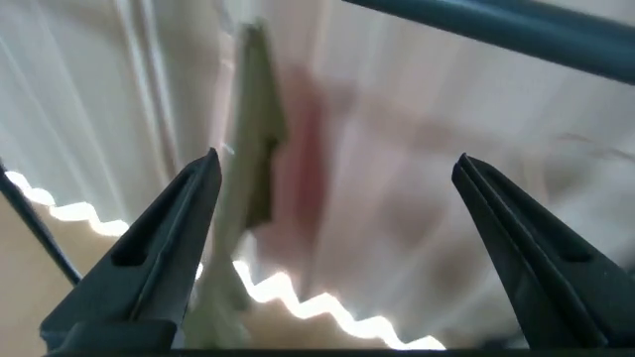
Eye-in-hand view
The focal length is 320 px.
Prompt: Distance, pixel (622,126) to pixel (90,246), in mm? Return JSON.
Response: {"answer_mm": 1338}

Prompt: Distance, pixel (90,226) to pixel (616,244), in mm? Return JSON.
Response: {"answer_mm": 1372}

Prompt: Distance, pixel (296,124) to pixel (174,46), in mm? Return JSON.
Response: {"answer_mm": 219}

